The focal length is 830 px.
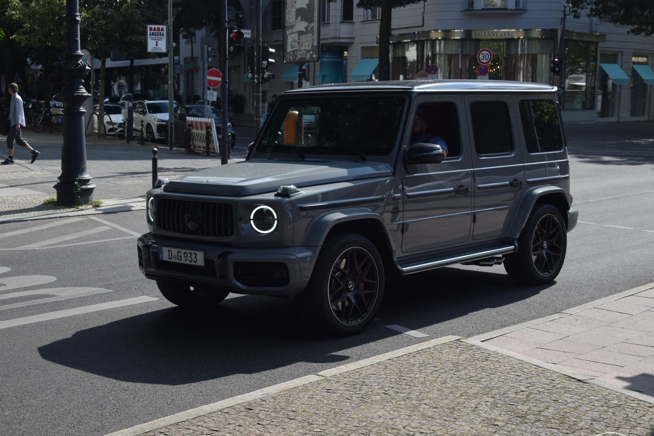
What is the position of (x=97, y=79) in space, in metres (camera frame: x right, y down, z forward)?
(-20.33, -12.24, 71.90)

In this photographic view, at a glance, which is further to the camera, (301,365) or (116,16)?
(116,16)

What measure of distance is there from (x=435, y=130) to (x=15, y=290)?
13.7 ft

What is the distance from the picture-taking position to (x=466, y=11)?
4190 centimetres

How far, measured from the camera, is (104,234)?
1130 cm

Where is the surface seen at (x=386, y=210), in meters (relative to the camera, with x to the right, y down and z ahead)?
(0.45, -0.06, 6.41)

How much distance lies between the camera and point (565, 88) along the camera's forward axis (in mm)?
43755

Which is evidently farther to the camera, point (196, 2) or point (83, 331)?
point (196, 2)

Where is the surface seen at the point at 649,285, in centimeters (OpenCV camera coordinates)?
(298, 62, 790)

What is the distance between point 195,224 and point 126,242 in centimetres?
497

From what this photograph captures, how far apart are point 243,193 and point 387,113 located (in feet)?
5.33

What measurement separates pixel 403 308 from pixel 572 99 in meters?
40.5

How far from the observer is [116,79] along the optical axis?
78133 millimetres

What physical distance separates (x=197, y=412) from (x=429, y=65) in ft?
125

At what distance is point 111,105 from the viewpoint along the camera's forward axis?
3459cm

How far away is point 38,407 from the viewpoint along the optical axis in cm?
465

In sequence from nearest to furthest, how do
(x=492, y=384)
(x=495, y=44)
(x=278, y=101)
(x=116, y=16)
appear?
(x=492, y=384) < (x=278, y=101) < (x=116, y=16) < (x=495, y=44)

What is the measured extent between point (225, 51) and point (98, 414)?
1900 centimetres

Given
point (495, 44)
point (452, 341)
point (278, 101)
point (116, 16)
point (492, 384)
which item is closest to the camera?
point (492, 384)

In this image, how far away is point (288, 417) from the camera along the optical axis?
443 centimetres

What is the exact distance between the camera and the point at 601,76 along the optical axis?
46.7 m

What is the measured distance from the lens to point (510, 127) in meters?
7.77

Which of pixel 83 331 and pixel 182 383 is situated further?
pixel 83 331
